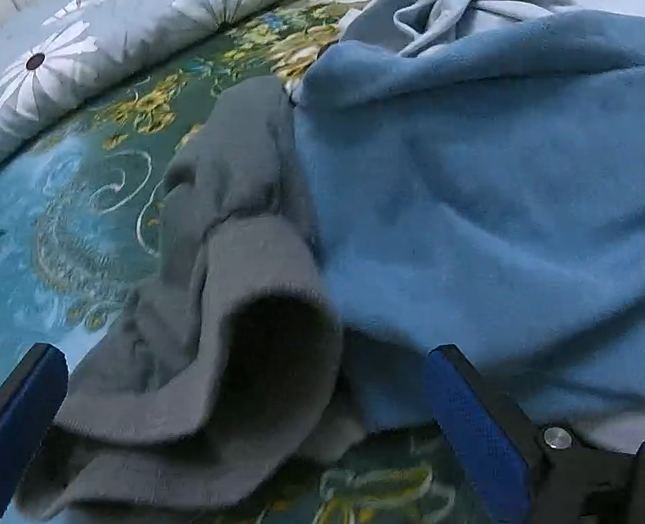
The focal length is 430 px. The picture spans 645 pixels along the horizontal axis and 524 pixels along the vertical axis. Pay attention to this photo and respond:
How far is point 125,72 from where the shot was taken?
1.514 ft

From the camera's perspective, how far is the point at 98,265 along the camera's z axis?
31.4 centimetres

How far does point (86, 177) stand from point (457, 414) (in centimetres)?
42.1

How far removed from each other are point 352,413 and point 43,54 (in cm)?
59.1

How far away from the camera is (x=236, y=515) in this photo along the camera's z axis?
19.4 centimetres

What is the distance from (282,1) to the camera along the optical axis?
50.3cm

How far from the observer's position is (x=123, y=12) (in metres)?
0.459

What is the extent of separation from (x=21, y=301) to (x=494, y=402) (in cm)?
38.3

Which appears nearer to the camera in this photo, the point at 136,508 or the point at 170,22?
the point at 136,508

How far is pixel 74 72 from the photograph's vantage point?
1.417 feet

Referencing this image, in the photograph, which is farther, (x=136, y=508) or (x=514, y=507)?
(x=136, y=508)

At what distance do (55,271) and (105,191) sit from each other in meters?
0.095

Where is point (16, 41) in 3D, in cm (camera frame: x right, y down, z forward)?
(-58.8, -43.5, 58.7)

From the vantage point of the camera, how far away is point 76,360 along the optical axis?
26.6 cm

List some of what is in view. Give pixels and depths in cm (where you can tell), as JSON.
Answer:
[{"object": "rolled light-blue daisy duvet", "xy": [37, 56], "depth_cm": 44.7}, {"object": "blue floral bedspread", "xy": [2, 220], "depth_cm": 38.6}, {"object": "blue fleece garment", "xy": [554, 200]}, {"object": "crumpled grey garment", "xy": [230, 304]}]

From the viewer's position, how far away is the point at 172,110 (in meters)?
0.412

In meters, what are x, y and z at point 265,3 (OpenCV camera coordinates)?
(-0.063, -0.344, 0.487)

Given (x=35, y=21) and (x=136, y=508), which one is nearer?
(x=136, y=508)
